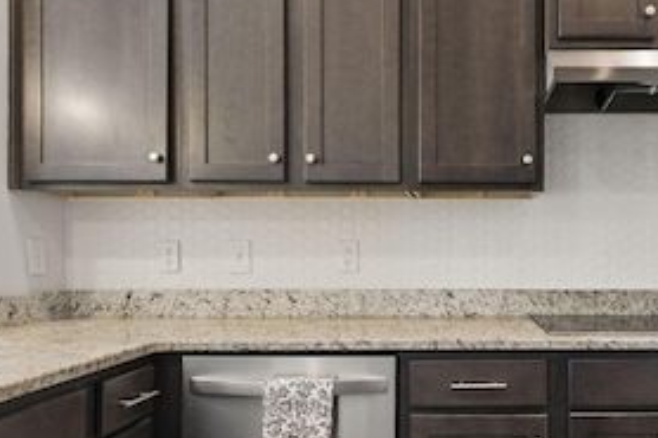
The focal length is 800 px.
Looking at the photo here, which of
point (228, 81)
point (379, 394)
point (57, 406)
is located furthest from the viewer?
point (228, 81)

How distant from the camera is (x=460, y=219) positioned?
3155 mm

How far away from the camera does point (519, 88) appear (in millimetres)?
2760

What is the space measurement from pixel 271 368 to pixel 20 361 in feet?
2.32

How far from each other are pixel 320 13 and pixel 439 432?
1496 millimetres

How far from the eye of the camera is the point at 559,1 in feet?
8.62

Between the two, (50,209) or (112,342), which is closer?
(112,342)

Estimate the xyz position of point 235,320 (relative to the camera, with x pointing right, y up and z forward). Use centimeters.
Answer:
(-34, -39, 315)

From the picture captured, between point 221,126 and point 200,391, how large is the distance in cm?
94

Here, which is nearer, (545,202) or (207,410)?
(207,410)

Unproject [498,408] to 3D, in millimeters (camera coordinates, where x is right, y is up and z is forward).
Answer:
(525, -589, 2417)

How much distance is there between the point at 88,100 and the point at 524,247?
1676 mm

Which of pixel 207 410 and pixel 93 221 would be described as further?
pixel 93 221

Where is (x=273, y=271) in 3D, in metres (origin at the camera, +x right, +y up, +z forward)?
(-0.20, -0.21, 3.25)

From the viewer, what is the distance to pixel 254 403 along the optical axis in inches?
99.6

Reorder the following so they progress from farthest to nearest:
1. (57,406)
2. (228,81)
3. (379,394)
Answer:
(228,81), (379,394), (57,406)

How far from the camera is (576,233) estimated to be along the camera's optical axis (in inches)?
121

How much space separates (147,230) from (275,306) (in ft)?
1.94

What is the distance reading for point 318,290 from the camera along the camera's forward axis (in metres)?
3.21

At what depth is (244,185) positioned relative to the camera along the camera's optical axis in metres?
2.94

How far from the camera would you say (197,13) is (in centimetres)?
297

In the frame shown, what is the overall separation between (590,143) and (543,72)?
48 cm

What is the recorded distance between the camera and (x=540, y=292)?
307 cm
